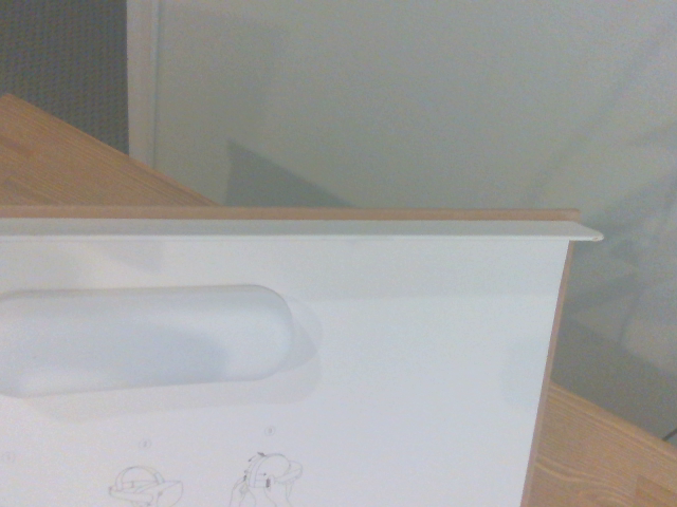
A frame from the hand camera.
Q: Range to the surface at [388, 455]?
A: 31.5 cm
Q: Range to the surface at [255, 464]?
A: 29.6 cm
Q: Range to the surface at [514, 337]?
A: 31.6 cm
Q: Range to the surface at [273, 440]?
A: 29.6 cm
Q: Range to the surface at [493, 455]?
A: 33.3 cm
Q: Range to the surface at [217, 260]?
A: 26.5 cm
